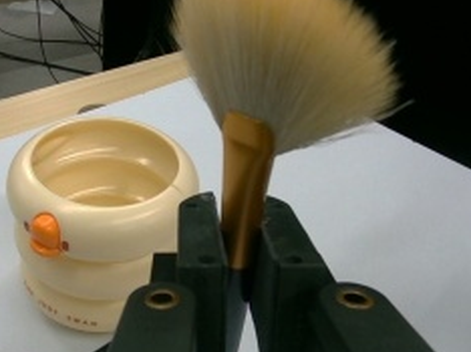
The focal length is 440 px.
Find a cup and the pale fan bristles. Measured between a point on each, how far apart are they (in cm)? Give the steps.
Cup: pixel (99, 220), depth ≈ 20.0 cm
Pale fan bristles: pixel (280, 49), depth ≈ 7.6 cm
Gap across the image ≈ 6.8 cm
Depth gap = 20.0 - 7.6 = 12.4 cm
Total distance = √(gap across the image² + depth gap²) = √(6.8² + 12.4²) = 14.1 cm
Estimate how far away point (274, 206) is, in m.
0.11
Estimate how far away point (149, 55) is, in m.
1.45
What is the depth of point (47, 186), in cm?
25.3
